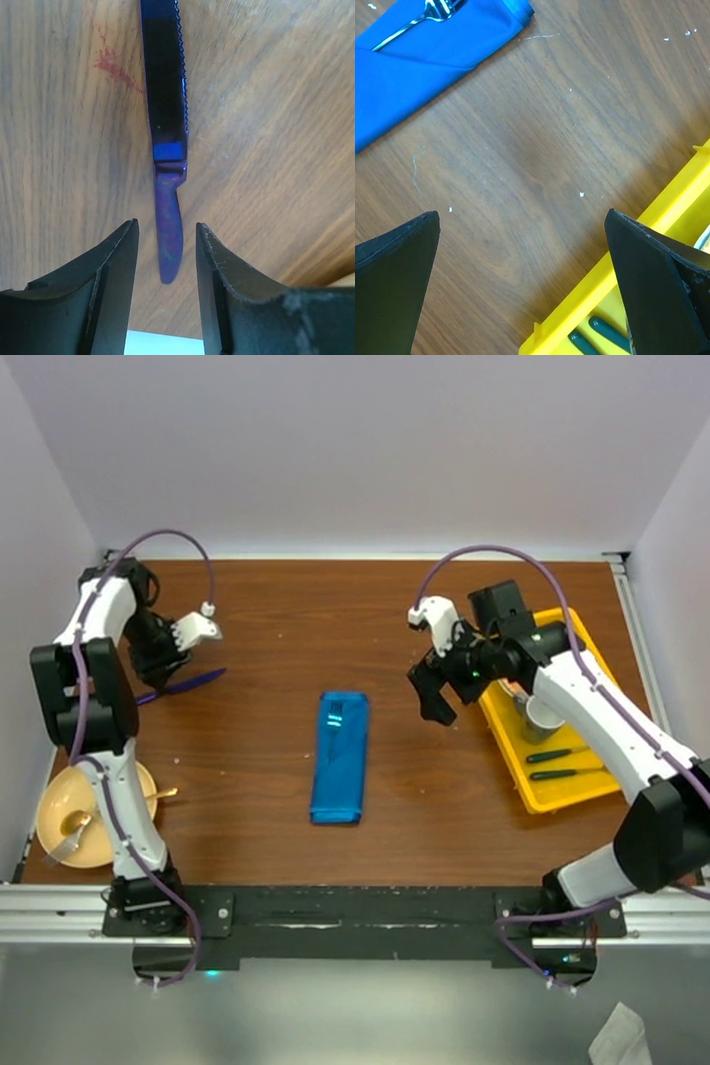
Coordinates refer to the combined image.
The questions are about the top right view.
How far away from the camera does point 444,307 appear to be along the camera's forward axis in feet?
1.10

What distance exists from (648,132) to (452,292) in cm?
27.6

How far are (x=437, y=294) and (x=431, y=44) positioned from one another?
10.59 inches

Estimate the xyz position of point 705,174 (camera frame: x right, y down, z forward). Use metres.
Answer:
(0.136, -0.003, 0.232)

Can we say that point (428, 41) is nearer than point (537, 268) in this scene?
Yes

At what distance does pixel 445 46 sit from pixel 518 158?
0.410 ft

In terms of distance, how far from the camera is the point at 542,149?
0.30 meters

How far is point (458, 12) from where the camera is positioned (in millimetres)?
261

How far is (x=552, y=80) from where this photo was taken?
0.931 feet

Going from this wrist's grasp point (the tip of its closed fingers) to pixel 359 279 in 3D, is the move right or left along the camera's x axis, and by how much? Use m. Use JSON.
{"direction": "left", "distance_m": 0.041}

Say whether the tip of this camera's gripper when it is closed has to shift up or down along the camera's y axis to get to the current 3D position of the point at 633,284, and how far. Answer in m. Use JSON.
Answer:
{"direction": "down", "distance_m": 0.021}

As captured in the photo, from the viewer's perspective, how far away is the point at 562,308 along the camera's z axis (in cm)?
30.2

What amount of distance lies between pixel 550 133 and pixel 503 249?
0.14m

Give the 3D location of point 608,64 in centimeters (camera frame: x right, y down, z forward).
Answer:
(7.2, -10.8, 27.9)

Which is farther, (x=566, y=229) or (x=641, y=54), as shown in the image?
(x=566, y=229)

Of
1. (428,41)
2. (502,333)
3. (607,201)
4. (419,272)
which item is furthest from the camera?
(502,333)

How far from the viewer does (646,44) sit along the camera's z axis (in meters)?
0.28

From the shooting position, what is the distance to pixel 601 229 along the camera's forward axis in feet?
1.02

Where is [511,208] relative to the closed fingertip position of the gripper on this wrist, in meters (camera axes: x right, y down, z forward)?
(-0.017, 0.013, 0.160)

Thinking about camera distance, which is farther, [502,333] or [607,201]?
[502,333]

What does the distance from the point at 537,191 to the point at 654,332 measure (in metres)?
0.21

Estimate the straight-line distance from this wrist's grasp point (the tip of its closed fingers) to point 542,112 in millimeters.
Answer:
165

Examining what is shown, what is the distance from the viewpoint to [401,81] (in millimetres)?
270

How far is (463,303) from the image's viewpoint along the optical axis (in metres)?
0.33

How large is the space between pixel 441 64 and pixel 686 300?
0.27 m

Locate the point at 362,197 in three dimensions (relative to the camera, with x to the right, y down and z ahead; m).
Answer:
(-0.188, 0.022, 0.313)

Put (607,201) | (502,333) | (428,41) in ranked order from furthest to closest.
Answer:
(502,333) → (607,201) → (428,41)
